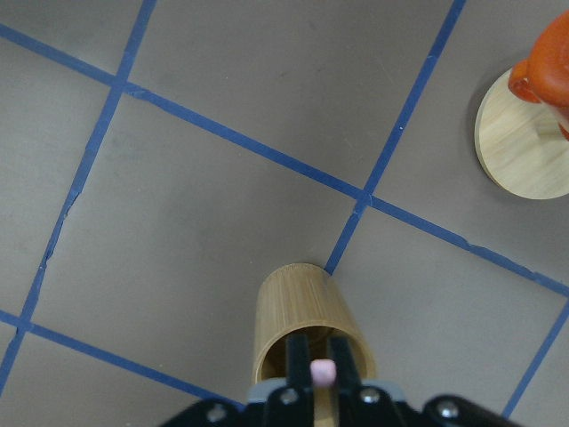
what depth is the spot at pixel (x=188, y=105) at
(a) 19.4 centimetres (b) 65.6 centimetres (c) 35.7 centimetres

c

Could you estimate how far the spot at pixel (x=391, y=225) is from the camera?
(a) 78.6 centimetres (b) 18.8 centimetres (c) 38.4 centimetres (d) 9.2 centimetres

c

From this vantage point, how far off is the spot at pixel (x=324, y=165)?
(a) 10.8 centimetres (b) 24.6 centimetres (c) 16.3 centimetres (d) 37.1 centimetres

d

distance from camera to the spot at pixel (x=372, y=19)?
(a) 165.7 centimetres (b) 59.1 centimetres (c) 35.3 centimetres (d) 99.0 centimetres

c

